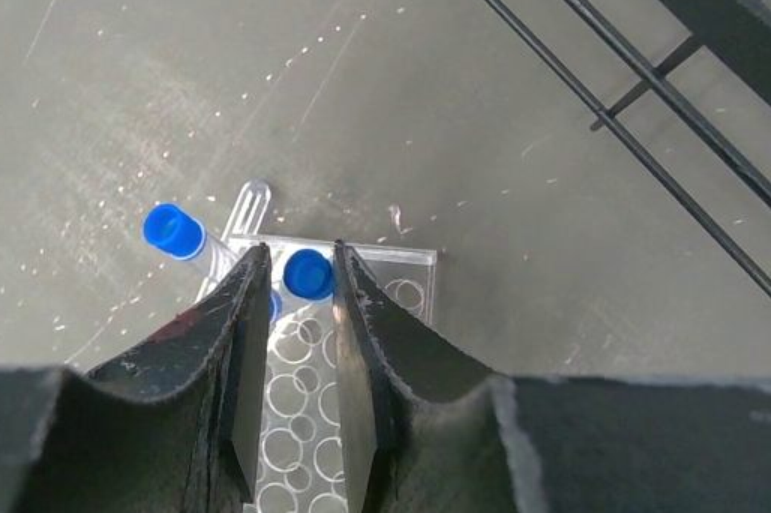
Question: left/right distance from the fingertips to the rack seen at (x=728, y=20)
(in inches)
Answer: 2.3 in right.

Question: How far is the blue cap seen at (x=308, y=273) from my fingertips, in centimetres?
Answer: 1.4 cm.

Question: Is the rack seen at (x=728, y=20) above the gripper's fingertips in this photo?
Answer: Yes.

